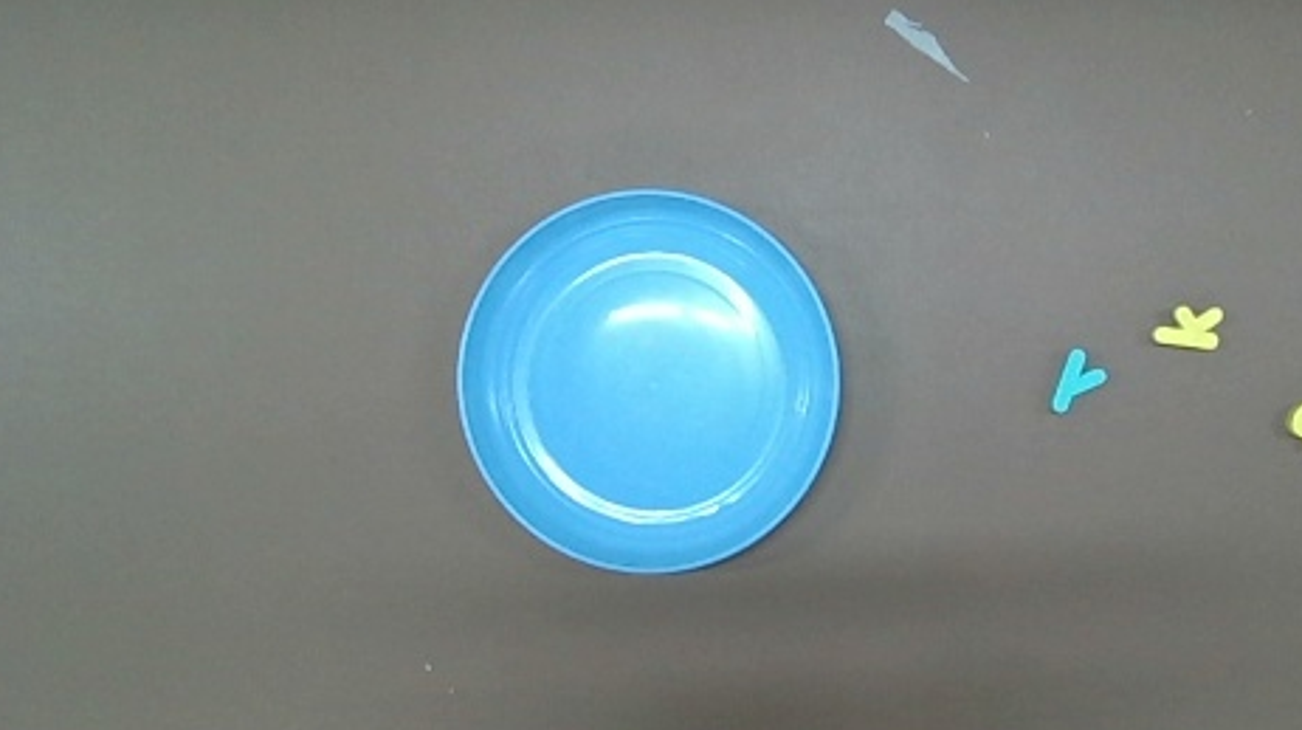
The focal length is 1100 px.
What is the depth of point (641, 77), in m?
0.581
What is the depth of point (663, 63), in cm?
58.1
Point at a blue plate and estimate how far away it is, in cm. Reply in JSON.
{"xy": [649, 379], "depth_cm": 58.1}
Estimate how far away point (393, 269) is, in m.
0.591
